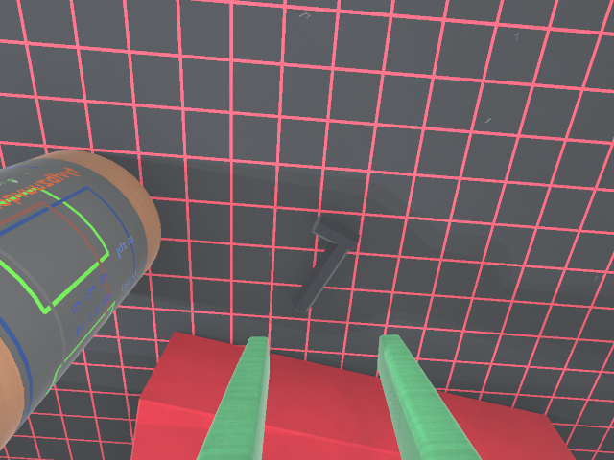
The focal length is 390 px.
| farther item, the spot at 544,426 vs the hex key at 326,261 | spot at 544,426 |
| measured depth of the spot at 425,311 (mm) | 178 |
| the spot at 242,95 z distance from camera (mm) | 143 |
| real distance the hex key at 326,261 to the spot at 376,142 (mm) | 51 |
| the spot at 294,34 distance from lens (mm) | 135 |
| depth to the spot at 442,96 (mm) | 142 |
